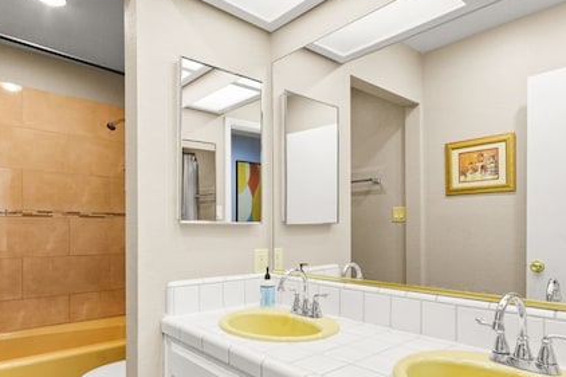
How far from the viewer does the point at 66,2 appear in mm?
2265

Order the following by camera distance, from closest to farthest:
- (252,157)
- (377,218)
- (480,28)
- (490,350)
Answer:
1. (490,350)
2. (480,28)
3. (377,218)
4. (252,157)

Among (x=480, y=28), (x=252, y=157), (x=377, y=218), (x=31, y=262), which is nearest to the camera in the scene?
(x=480, y=28)

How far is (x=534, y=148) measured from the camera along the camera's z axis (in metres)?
1.11

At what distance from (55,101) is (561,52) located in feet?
10.4

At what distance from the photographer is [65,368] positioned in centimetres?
231

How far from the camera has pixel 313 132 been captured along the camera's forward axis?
1.87 meters

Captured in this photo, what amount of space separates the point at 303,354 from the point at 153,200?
89 centimetres

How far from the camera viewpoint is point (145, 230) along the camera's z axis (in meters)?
1.54

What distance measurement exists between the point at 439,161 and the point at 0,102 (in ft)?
9.61

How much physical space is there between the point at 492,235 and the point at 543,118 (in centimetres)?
37

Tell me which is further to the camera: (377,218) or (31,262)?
(31,262)

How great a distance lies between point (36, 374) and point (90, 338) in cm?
60

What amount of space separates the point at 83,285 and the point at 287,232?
6.57 feet

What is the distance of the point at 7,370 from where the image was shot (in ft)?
7.01

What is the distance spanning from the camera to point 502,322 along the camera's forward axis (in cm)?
94

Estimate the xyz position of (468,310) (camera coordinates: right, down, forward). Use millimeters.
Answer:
(576, 381, 1133)

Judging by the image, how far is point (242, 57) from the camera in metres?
1.93

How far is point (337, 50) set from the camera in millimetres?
1736

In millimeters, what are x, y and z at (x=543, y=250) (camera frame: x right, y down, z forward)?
(759, 183, 1075)

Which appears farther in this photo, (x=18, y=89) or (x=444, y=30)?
(x=18, y=89)

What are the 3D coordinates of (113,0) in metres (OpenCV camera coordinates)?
(-0.95, -1.04, 2.25)

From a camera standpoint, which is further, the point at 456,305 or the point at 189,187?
the point at 189,187
